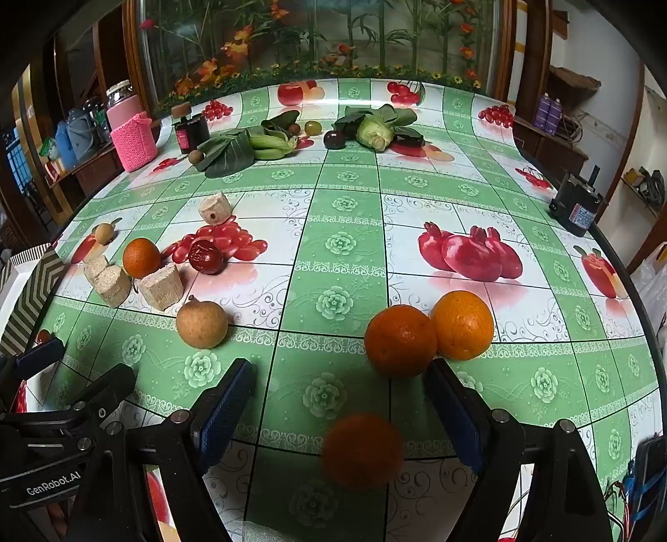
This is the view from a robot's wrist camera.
distance from camera to pixel x=334, y=338? 130 millimetres.
Pixel x=449, y=100 is how far from the camera? 337 millimetres.
What is the Euclidean distance between pixel x=449, y=100 and pixel x=530, y=332? 447 millimetres.
